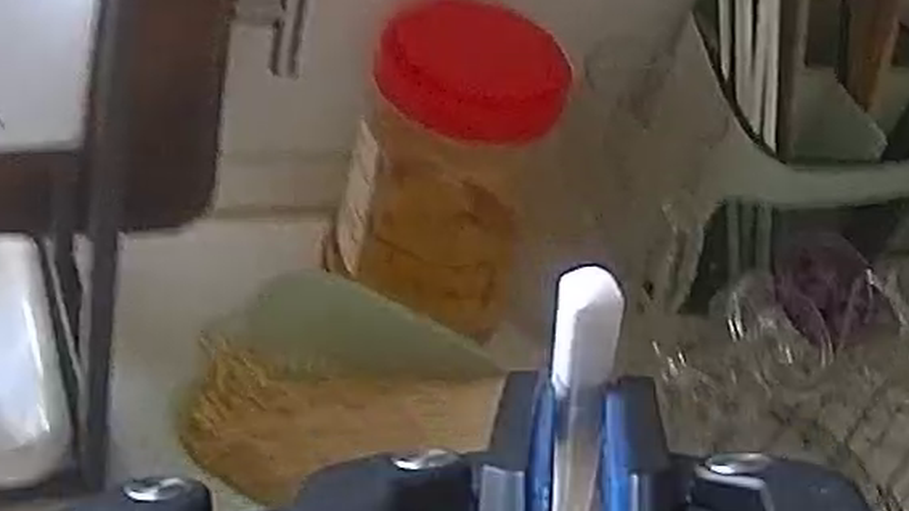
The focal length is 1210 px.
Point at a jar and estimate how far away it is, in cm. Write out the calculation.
Location: (471, 82)
Opposite edges: (357, 134), (521, 182)
Size in pixels = √((521 - 357)² + (182 - 134)²) = 171 px
Real size ≈ 8.0 cm
Depth = focal length · real size / size in pixels = 1210 · 8.0 / 171 = 56.6 cm
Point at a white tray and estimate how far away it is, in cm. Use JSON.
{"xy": [24, 431], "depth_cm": 46.9}
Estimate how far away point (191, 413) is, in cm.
46.5
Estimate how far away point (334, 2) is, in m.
0.571
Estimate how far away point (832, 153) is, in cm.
64.5
